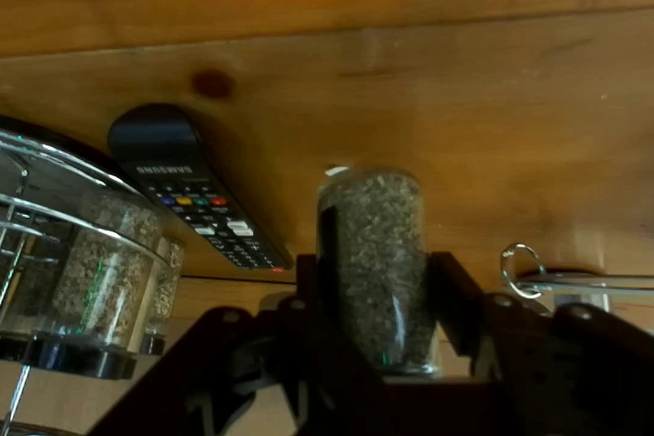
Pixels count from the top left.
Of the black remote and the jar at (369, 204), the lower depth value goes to the jar.
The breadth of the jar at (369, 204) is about 1.2 in.
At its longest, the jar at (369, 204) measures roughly 2.7 in.
